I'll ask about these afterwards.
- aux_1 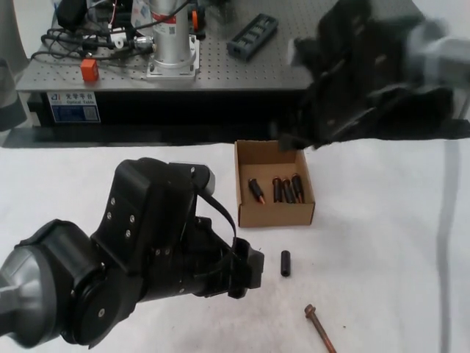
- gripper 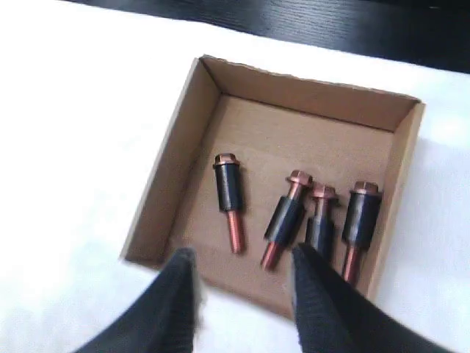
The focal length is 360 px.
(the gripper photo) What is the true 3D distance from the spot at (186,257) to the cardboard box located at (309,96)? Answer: 18.1 cm.
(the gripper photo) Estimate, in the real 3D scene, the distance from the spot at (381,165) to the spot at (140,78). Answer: 21.3 cm.
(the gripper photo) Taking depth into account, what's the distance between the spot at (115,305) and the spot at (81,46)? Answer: 23.1 cm.
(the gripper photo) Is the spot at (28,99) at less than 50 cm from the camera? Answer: Yes.
